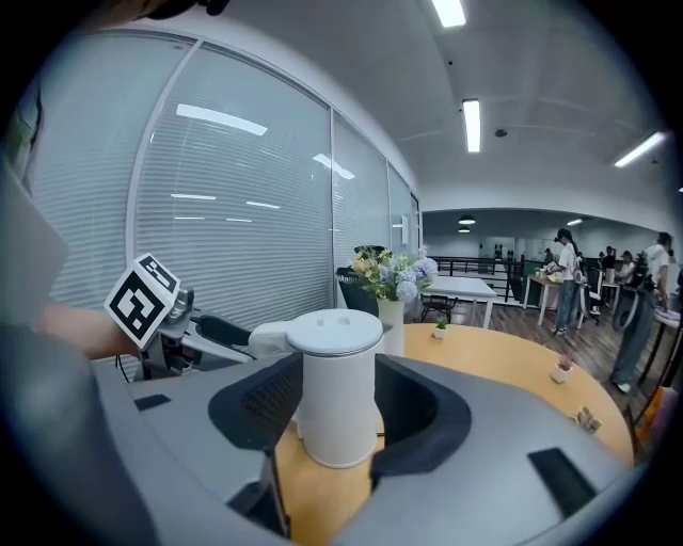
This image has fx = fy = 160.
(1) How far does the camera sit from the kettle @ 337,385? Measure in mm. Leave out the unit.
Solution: 156
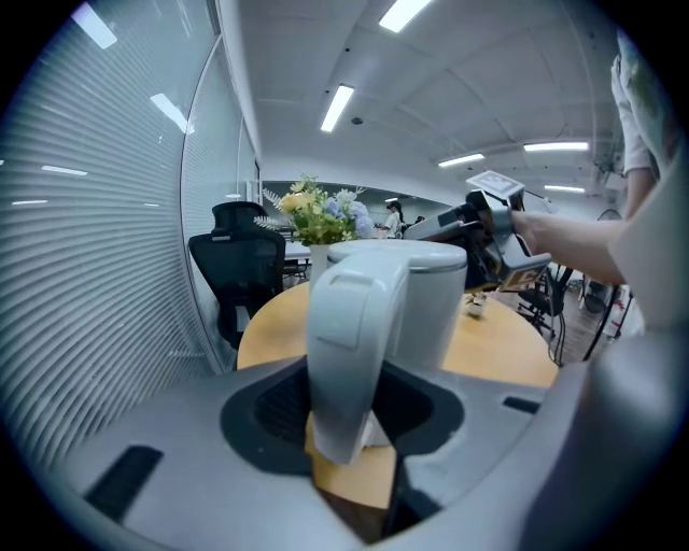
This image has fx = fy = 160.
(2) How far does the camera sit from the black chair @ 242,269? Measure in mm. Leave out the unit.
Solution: 691
